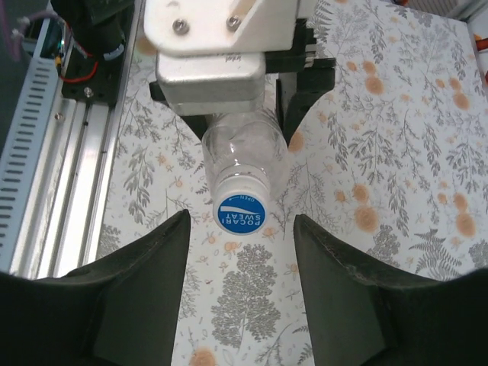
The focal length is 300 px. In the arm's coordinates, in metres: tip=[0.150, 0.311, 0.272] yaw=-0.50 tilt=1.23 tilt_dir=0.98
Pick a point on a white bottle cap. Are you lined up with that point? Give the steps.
White bottle cap: pixel (241, 196)
Going straight down, the gripper lands at: (236, 225)
Error right in the picture ≈ -0.001 m
Error up in the picture ≈ 0.012 m
Picture right, in the arm's axes = (cos(yaw), sin(yaw)) = (cos(-0.50), sin(-0.50)) = (0.878, -0.479)
Picture up, in the arm's axes = (-sin(yaw), cos(yaw)) = (0.479, 0.878)
Move = error right × picture right + error up × picture up = -0.001 × (0.878, -0.479) + 0.012 × (0.479, 0.878) = (0.005, 0.011) m
New position = tip + move = (0.150, 0.311) + (0.005, 0.011) = (0.155, 0.322) m
Distance to move = √(0.005² + 0.011²) = 0.012 m
Lined up (within 0.02 m)? 0.012 < 0.02, so yes
